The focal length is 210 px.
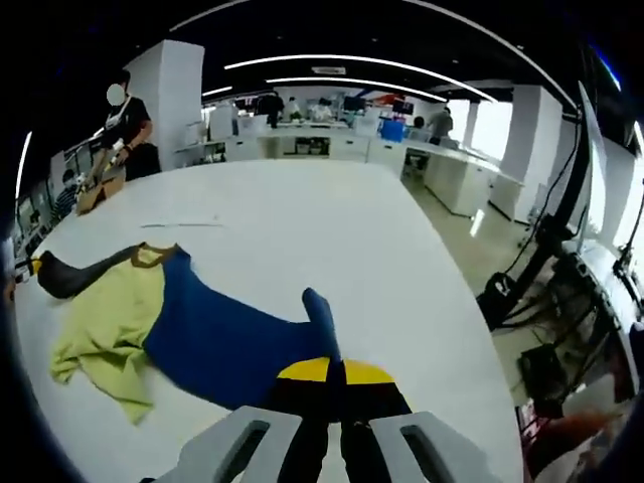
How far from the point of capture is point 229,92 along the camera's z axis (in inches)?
164.60

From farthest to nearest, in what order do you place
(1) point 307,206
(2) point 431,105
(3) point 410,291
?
(2) point 431,105 > (1) point 307,206 > (3) point 410,291

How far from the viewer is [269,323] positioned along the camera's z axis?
8.83 inches

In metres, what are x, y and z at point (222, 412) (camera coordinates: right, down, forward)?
(-0.101, 0.142, 0.141)

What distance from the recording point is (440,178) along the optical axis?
262.8cm

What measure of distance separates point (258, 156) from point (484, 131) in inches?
190.97

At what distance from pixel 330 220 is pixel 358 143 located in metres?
1.873

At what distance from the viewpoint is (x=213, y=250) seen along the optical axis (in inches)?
13.13

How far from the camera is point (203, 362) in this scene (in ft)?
0.570

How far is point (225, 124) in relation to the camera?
1769 millimetres

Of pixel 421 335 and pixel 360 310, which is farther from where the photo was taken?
pixel 360 310

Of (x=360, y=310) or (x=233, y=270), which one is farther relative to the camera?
(x=233, y=270)

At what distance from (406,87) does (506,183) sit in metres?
4.266

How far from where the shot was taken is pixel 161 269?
10.82 inches

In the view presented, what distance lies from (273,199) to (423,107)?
6502 millimetres

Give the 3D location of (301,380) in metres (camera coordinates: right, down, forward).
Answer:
(-0.013, 0.054, 0.083)

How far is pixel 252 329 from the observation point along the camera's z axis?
216 millimetres
